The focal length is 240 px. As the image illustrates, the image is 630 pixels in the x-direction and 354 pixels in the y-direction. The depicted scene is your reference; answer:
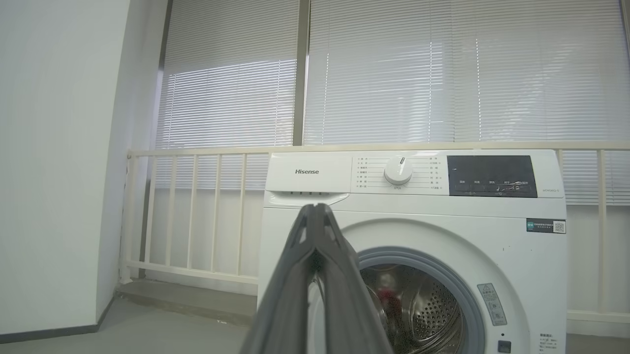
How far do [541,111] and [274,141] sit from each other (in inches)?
56.80

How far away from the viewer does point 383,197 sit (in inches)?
19.44

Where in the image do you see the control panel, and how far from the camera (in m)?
(491,176), 0.450 m

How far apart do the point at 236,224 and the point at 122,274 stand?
3.037ft

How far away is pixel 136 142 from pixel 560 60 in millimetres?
2576

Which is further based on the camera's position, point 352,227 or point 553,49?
point 553,49

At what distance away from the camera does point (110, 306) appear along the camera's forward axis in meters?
1.498

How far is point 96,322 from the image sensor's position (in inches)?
50.42

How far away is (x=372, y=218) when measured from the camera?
0.497 meters

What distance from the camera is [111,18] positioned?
1.298m

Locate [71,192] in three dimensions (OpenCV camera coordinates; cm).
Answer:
(-130.2, 0.8, 122.3)

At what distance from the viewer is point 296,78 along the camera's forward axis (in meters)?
1.516

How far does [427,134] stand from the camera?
4.266 feet

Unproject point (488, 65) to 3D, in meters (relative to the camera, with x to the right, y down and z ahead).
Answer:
(0.920, -0.669, 1.231)

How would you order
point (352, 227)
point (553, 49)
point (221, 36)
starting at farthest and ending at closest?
point (221, 36) → point (553, 49) → point (352, 227)

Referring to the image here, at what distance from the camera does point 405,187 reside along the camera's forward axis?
1.594ft

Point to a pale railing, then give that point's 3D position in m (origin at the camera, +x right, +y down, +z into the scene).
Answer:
[192,212], at (-0.796, 0.139, 1.540)

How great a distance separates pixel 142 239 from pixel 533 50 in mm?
2612

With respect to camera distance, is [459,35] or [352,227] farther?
[459,35]

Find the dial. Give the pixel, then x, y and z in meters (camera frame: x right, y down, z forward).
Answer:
[398,170], at (0.167, -0.041, 0.483)
